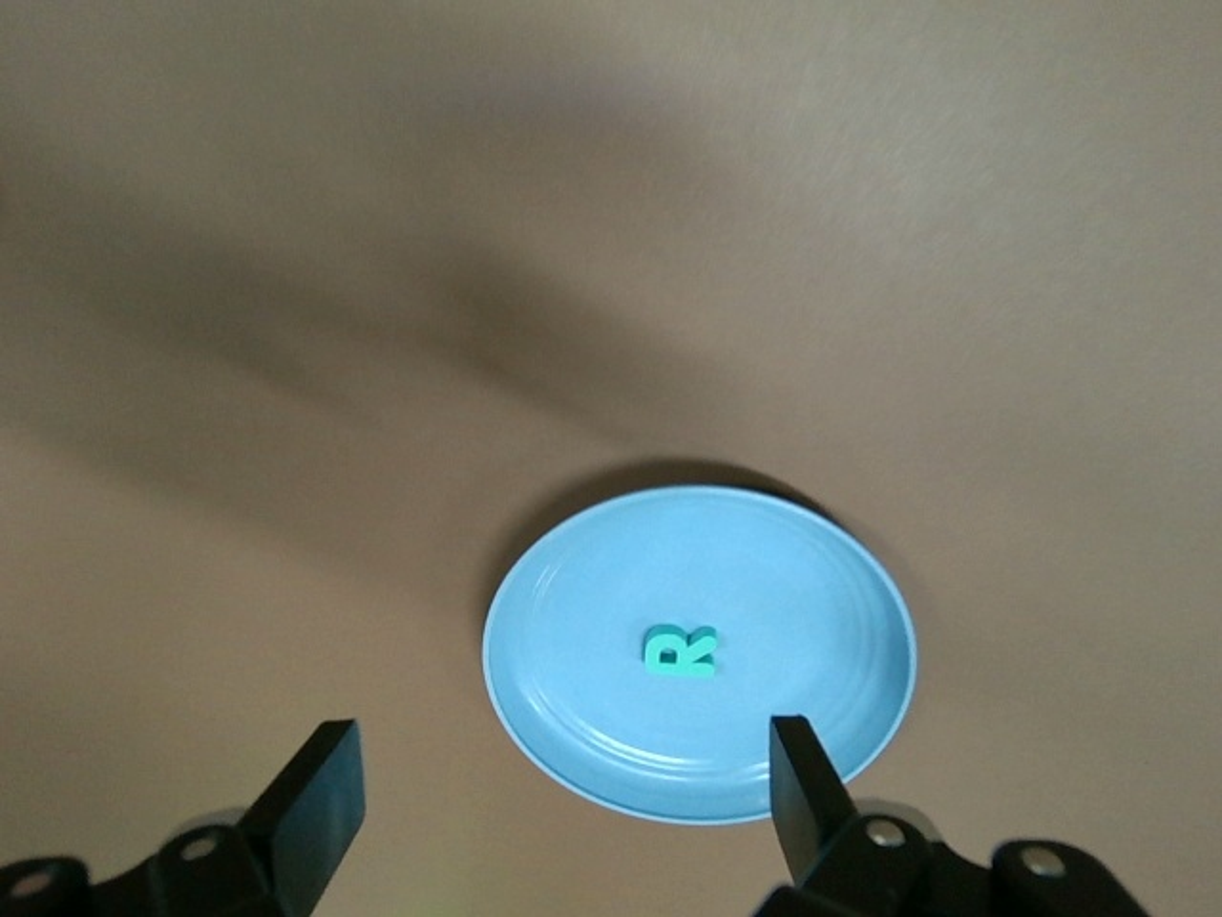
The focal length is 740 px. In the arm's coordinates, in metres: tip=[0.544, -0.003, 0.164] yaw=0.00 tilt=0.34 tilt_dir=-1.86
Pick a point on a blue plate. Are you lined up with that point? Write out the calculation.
Blue plate: pixel (573, 669)
Going straight down, the gripper lands at: (625, 433)
Offset right in the image ≈ -0.025 m
Offset up in the image ≈ -0.125 m
Image right, in the arm's axes = (cos(yaw), sin(yaw)) = (cos(0.00), sin(0.00)) = (1.000, 0.000)
Image up, in the arm's axes = (-sin(yaw), cos(yaw)) = (0.000, 1.000)
Move = offset right * image right + offset up * image up = -0.025 * (1.000, 0.000) + (-0.125) * (0.000, 1.000) = (-0.025, -0.125) m
Target = tip + move = (0.544, -0.003) + (-0.025, -0.125) = (0.519, -0.128) m
Length of the move = sqrt((-0.025)^2 + (-0.125)^2) = 0.127 m
Lined up (within 0.02 m)? 0.127 >= 0.02, so no
